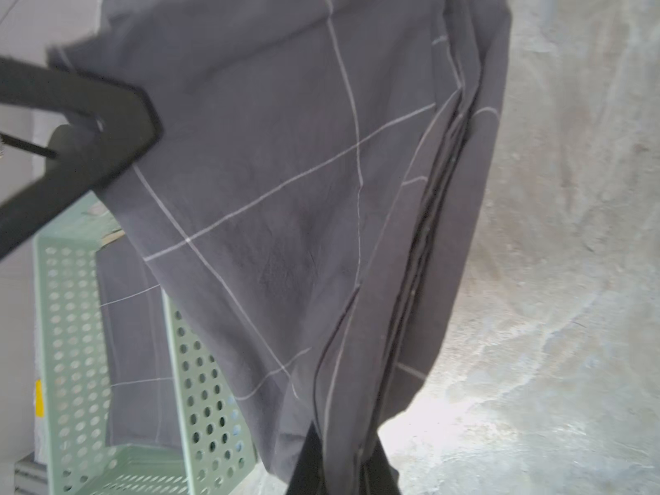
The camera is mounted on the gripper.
| lens-to-point (558, 471) distance (cm) | 18.1 |
| nearer the camera, point (622, 231) or point (105, 378) | point (622, 231) |
| point (199, 418) vs point (524, 160) nearer | point (524, 160) |
| point (524, 160) → point (522, 193) length (cm) | 2.3 |
